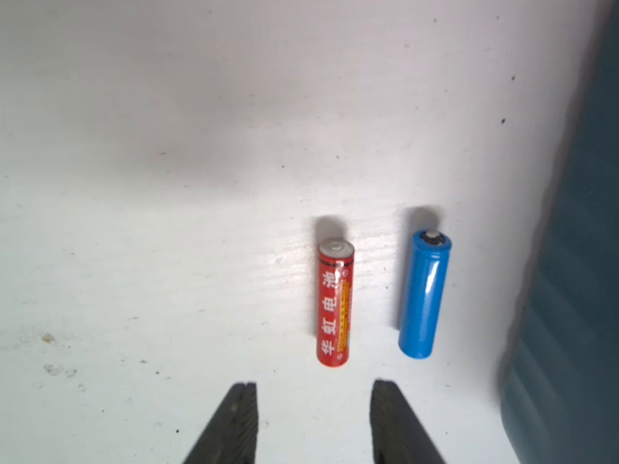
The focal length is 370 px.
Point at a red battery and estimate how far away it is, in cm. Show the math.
Pixel: (335, 248)
Endpoints: (334, 366), (336, 238)
Apparent span = √((336 - 334)² + (366 - 238)²) = 128 px
Physical span ≈ 4.8 cm
Distance = focal length × physical span / apparent span = 370 × 4.8 / 128 = 13.9 cm
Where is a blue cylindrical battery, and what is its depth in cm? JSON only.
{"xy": [431, 246], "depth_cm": 12.9}
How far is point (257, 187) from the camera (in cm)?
12.5
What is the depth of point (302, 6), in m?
0.10
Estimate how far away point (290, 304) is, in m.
0.14
